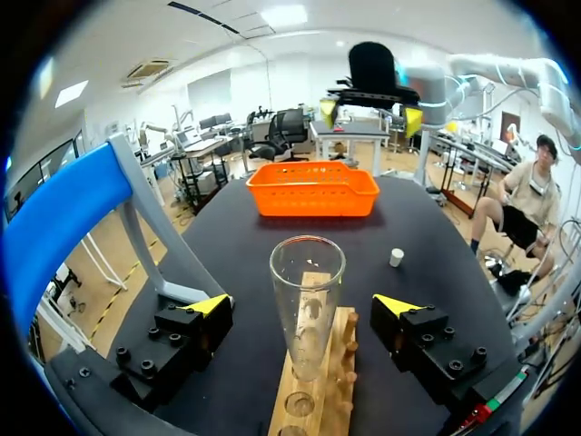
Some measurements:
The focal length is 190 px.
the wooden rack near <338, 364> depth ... 6.8in
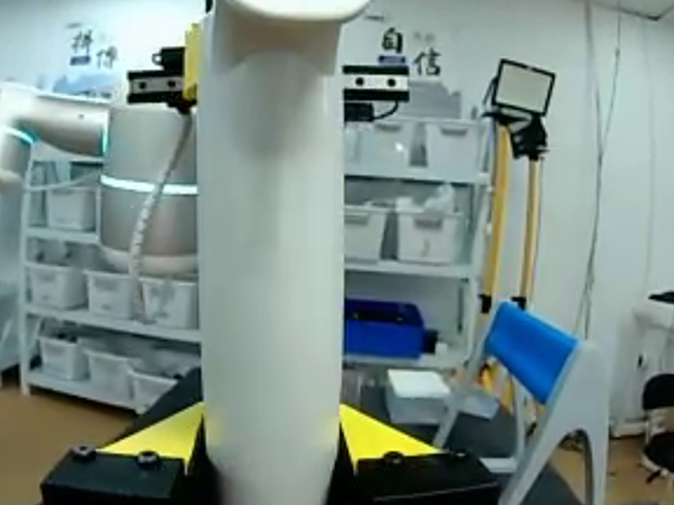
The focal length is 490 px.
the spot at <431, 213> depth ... 82.6in
